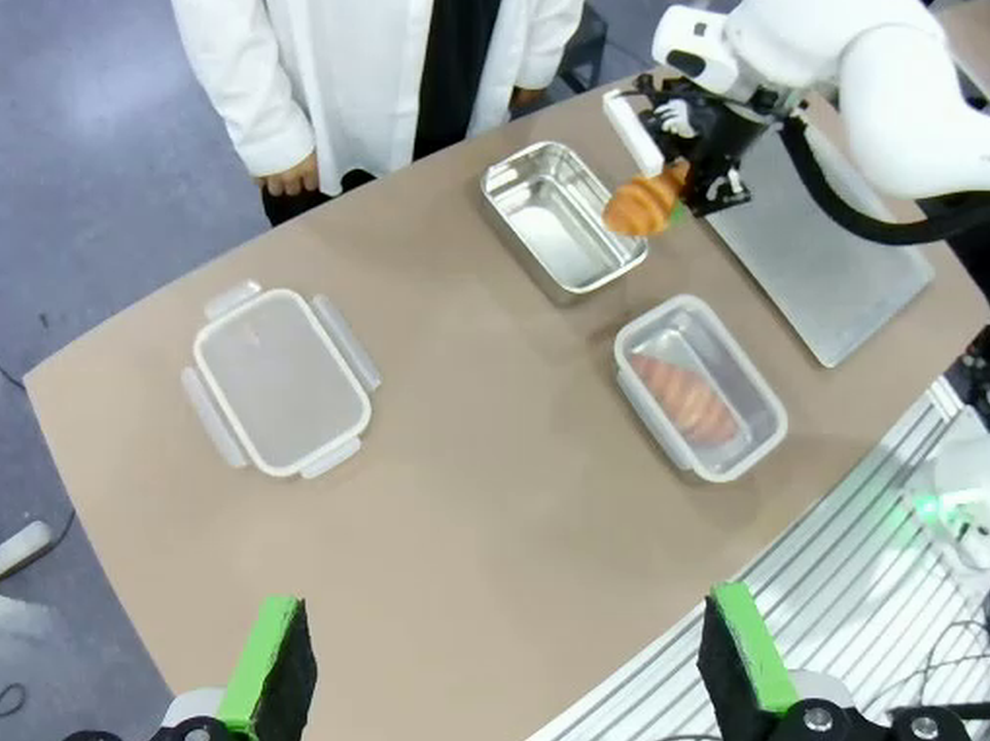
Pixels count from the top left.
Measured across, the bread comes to 2.2 inches.
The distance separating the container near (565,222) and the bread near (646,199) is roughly 7.3 inches.
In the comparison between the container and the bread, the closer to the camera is the bread.
